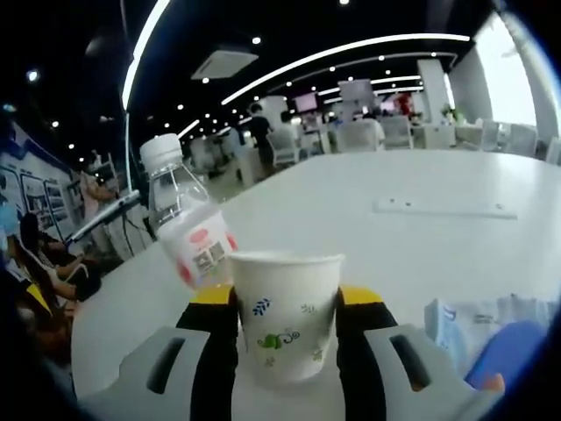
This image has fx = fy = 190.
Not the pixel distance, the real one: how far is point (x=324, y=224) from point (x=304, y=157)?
108.2 inches.

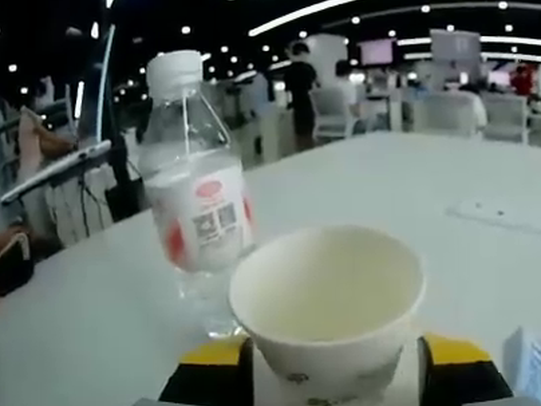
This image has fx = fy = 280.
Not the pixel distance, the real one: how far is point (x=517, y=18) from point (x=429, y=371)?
243.6 inches.

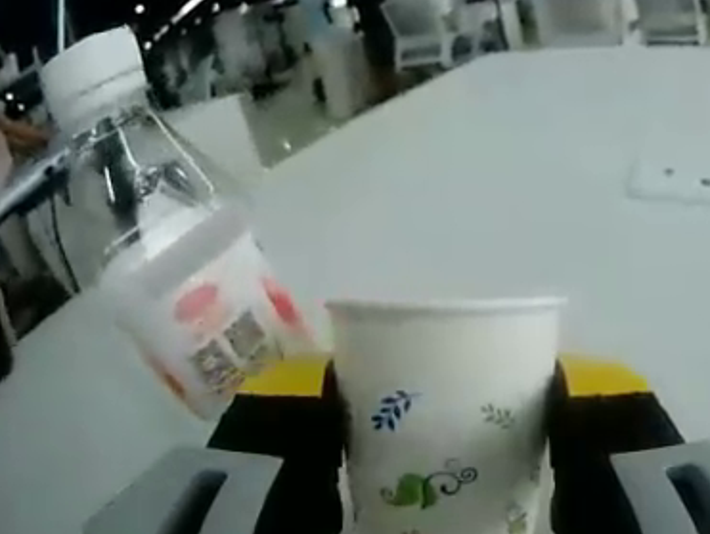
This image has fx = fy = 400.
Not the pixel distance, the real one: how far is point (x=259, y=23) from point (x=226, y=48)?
19.3 inches.

